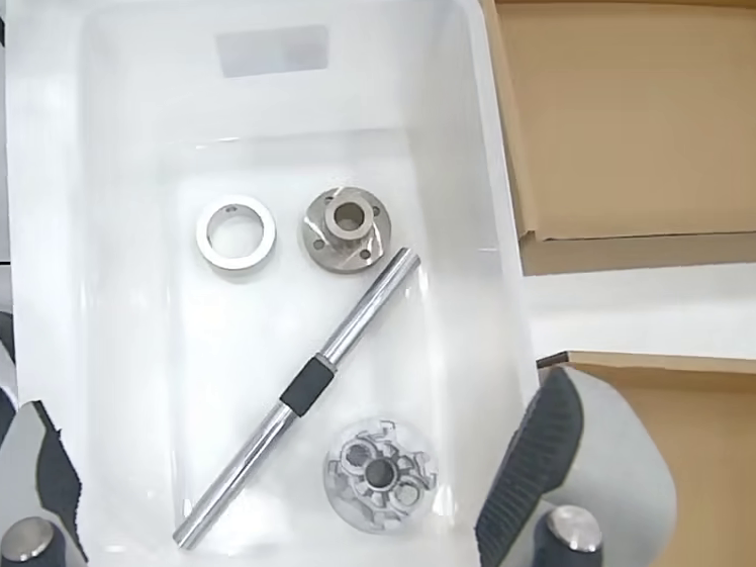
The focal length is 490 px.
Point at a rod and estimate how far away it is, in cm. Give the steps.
Position in the image: (313, 377)
Edges: (180, 547), (412, 251)
Apparent size = sqrt((412 - 180)^2 + (547 - 251)^2) = 376 px
Real size ≈ 22.9 cm
Distance = focal length * real size / apparent size = 490 * 22.9 / 376 = 29.8 cm
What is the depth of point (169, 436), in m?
0.298
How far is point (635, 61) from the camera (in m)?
0.335
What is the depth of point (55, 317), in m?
0.309
